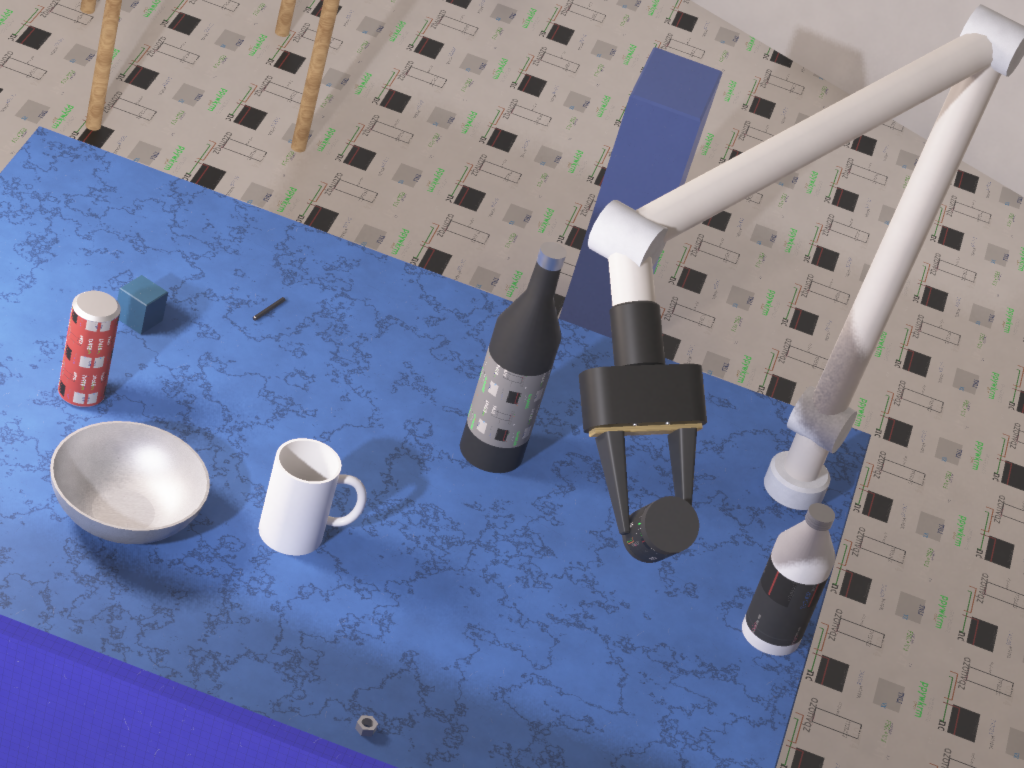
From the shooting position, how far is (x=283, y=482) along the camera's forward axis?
9.429ft

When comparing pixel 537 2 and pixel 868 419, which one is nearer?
pixel 868 419

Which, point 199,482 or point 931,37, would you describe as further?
point 931,37

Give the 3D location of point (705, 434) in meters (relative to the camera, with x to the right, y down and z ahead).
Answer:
(0.235, 0.061, 3.259)

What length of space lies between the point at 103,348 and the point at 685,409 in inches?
27.43

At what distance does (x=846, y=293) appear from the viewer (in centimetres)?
504.8

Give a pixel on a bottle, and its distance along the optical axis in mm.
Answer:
(791, 584), 2923 mm

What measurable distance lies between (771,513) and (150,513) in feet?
2.441

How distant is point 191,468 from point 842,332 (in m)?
0.758

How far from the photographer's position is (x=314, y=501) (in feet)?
9.458

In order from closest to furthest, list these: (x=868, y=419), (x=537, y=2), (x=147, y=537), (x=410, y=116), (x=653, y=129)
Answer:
1. (x=147, y=537)
2. (x=653, y=129)
3. (x=868, y=419)
4. (x=410, y=116)
5. (x=537, y=2)

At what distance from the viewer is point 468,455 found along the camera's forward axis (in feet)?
10.214

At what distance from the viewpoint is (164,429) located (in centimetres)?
303.6

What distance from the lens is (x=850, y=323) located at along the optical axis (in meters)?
3.065

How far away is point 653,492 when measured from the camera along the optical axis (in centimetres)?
315.3

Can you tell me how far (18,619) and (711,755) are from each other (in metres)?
0.740

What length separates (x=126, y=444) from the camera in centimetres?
295.3

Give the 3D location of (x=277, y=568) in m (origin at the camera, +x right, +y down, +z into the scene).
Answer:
(-0.254, 0.200, 2.909)
